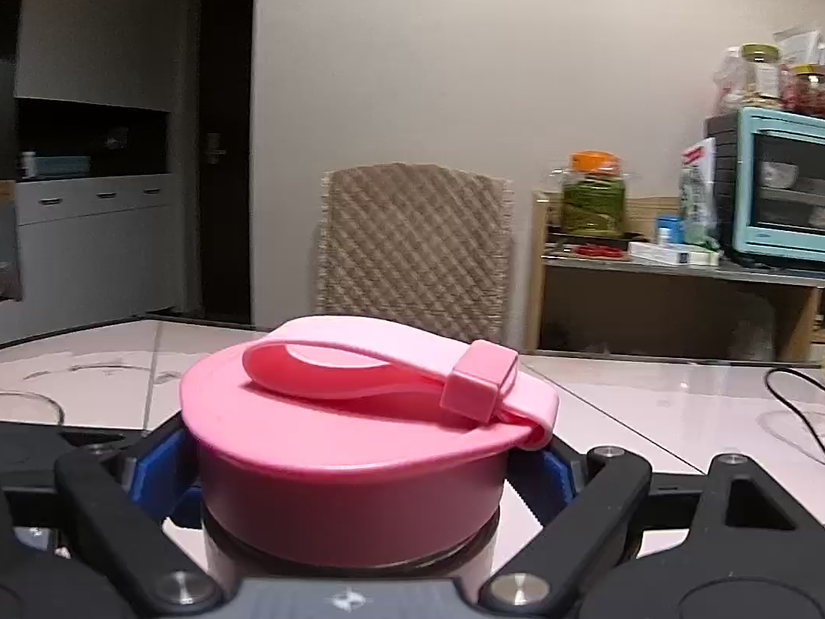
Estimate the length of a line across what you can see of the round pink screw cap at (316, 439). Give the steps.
True span ≈ 6.9 cm
Edges: (185, 425), (506, 460)
Apparent span = √((506 − 185)² + (460 − 425)²) = 323 px
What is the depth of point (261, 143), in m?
1.474
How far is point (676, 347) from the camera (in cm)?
119.3
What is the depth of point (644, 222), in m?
1.207
